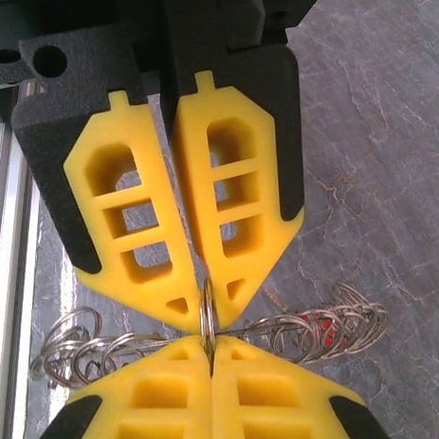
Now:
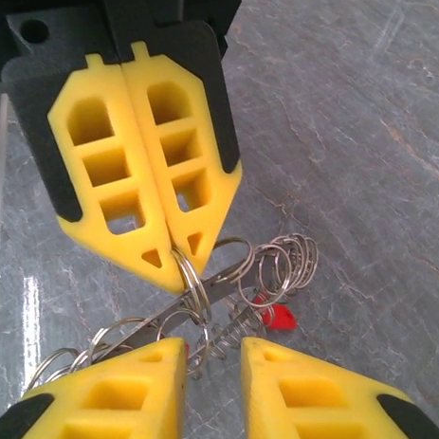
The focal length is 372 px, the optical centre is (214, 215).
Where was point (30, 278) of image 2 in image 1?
hidden
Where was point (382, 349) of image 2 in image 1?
[425, 356]
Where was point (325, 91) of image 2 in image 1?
[396, 58]
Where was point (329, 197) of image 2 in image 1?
[387, 184]
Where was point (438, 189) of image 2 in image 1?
out of view
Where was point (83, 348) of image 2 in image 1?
[118, 321]
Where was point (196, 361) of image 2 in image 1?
hidden
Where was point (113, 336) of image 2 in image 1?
hidden
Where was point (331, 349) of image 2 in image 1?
[370, 350]
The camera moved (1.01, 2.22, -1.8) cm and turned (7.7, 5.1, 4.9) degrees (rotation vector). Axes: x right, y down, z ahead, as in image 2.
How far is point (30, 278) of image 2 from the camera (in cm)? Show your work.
Match in image 1: hidden, so can't triangulate
Estimated depth ≈ 28.7 cm
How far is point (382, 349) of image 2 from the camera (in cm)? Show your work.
Match in image 1: (425, 356)
Lens distortion: small
With the camera's turn undone = (425, 356) rotated by (-7.7, -5.1, -4.9) degrees = (407, 390)
Parallax in y = 390 - 349 = 41 px
Pixels from centre = 390 - 215 = 175 px
Depth = (focal length · move down - pixels from centre · move ahead) / parallax = (372 · 2.22 - 175 · (-1.8)) / 41 = (825.84 - (-315)) / 41 = 1140.84 / 41 = 27.8 cm
